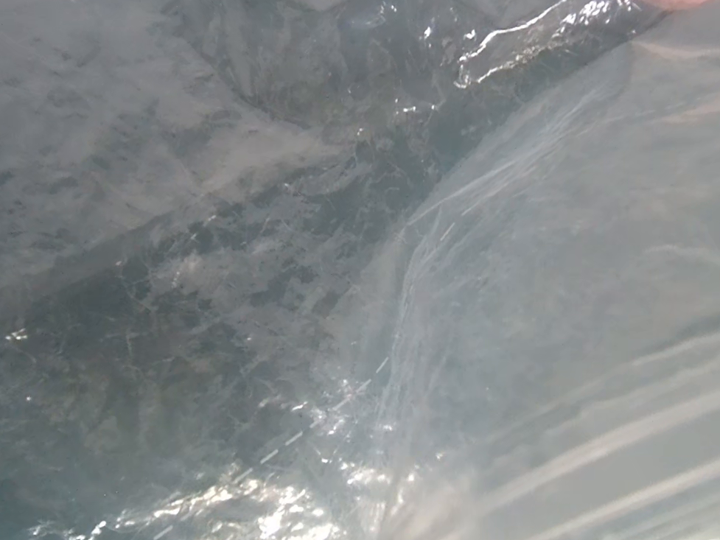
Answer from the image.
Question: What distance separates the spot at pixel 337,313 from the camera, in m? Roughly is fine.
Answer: 0.17m

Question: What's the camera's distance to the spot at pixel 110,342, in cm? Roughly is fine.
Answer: 15cm

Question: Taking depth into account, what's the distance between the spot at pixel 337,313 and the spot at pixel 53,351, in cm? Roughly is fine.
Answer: 9cm

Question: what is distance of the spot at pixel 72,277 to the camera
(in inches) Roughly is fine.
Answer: 6in

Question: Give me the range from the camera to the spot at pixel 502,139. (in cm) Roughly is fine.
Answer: 19cm

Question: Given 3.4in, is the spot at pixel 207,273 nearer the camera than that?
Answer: Nope

